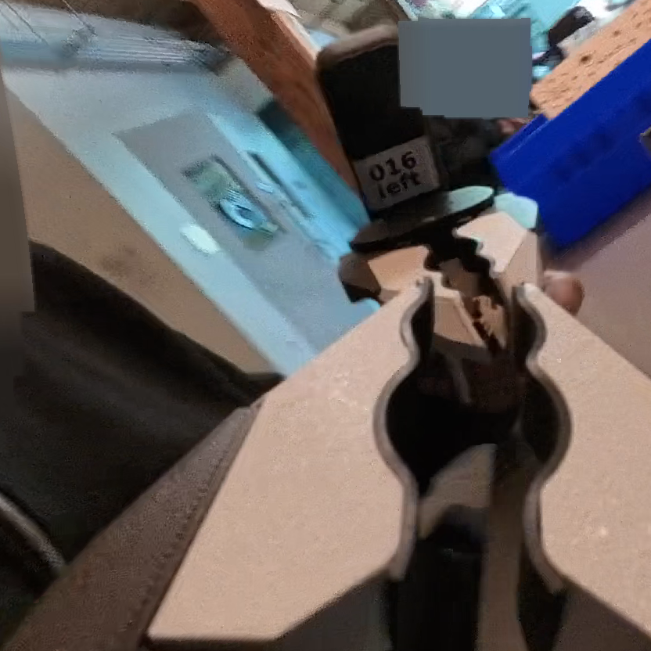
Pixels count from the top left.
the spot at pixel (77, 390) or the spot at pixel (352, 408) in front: spot at pixel (352, 408)
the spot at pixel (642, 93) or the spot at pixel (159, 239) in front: spot at pixel (642, 93)
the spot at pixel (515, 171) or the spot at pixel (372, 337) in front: spot at pixel (372, 337)
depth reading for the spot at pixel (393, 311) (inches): 4.7
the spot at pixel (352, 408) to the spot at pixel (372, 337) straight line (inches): 0.8
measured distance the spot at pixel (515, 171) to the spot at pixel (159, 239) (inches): 165.7
